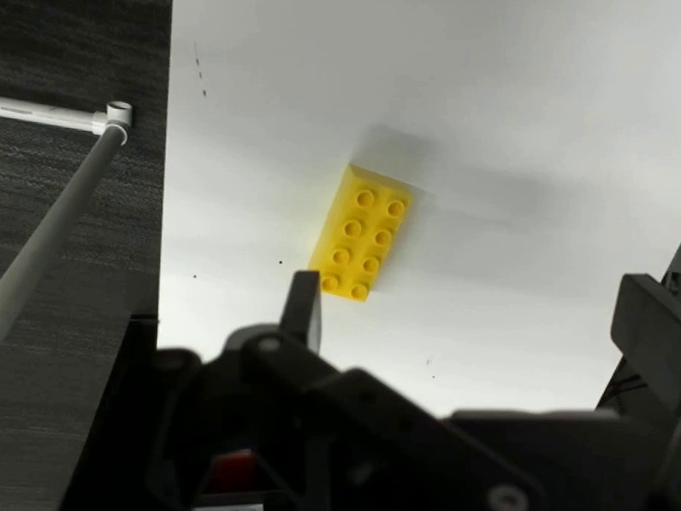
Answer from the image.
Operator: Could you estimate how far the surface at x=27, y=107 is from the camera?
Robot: 99.5 centimeters.
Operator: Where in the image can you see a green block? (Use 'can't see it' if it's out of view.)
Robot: can't see it
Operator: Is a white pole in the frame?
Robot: Yes.
